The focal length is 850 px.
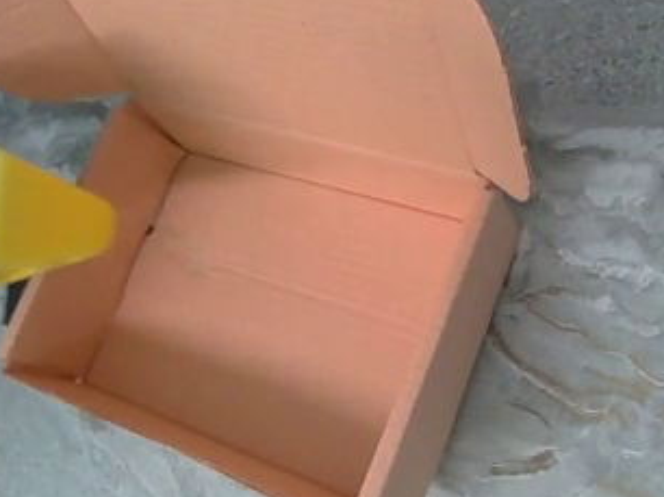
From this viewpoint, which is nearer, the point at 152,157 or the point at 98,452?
the point at 152,157

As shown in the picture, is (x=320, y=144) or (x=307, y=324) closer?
(x=320, y=144)

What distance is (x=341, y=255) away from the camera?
0.307m

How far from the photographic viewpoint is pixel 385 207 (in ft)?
0.995

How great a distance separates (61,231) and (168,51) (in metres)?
0.066

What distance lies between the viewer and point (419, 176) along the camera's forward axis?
271 millimetres

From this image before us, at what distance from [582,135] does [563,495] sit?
0.371ft

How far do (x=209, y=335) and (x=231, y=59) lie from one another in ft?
0.372

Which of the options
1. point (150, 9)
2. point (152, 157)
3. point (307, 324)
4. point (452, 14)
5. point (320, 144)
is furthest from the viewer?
point (152, 157)

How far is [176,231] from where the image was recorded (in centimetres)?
34.7

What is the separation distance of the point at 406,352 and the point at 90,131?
10.35 inches

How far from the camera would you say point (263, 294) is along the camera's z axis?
1.047ft

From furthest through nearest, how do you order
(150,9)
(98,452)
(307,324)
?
(98,452) → (307,324) → (150,9)

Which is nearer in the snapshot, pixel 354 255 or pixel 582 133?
pixel 582 133

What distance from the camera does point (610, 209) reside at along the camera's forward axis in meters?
0.256

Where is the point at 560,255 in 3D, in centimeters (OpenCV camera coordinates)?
(7.3, 0.2, 26.5)

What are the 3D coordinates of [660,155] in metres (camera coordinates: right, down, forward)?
(0.100, -0.029, 0.249)

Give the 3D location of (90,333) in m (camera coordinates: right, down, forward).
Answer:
(-0.094, 0.033, 0.345)

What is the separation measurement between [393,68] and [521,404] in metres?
0.115

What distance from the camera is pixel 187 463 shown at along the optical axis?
36.5 centimetres

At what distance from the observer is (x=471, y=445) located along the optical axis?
10.77 inches

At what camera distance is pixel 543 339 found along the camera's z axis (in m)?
0.264

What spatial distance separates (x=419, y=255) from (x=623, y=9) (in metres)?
0.106
